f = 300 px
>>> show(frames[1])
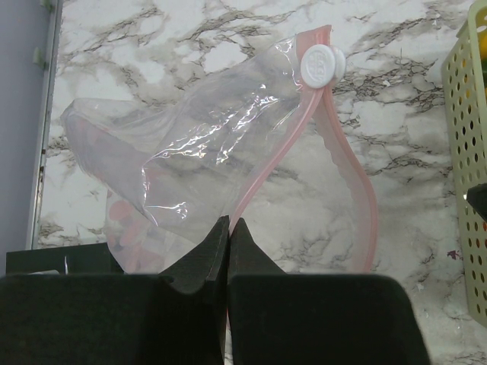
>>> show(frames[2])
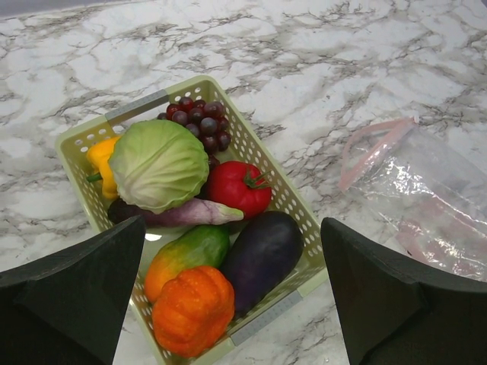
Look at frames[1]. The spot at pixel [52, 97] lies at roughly 17.7 inches from the camera.
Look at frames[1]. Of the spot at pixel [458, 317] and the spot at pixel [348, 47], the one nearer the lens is the spot at pixel [458, 317].
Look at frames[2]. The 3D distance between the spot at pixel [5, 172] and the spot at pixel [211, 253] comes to 12.2 inches.
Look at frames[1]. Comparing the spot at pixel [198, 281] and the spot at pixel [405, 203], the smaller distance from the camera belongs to the spot at pixel [198, 281].
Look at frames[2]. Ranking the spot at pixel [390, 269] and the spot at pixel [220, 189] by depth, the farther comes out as the spot at pixel [220, 189].
